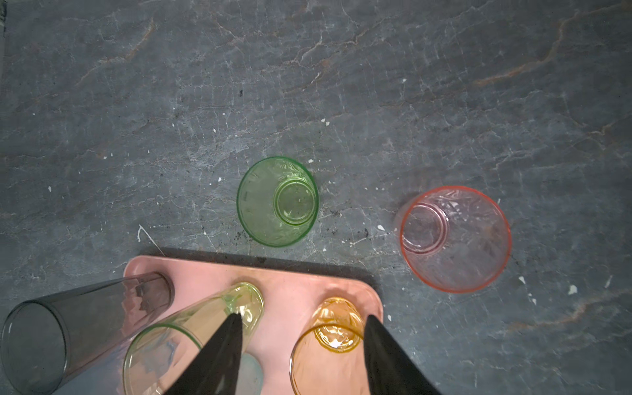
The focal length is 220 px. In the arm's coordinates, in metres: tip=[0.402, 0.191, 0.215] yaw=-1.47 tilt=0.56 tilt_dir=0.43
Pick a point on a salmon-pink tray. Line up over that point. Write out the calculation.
Salmon-pink tray: at (295, 292)
Where the gripper would land: (330, 248)
Gap right in the picture ≈ -0.047 m
Gap up in the picture ≈ -0.058 m
Picture right, in the arm's axes = (cos(yaw), sin(yaw)) = (cos(-1.47), sin(-1.47)) = (0.101, -0.995)
Picture up, in the arm's axes = (-sin(yaw), cos(yaw)) = (0.995, 0.101)
Move = gap right · picture right + gap up · picture up = -0.047 · (0.101, -0.995) + (-0.058) · (0.995, 0.101) = (-0.062, 0.041) m
Target = tip + move = (0.402, 0.191) + (-0.062, 0.041) = (0.340, 0.232) m
Length of the move = √((-0.062)² + 0.041²) = 0.074 m
Lined up before moving (within 0.02 m)? 0.074 ≥ 0.02, so no
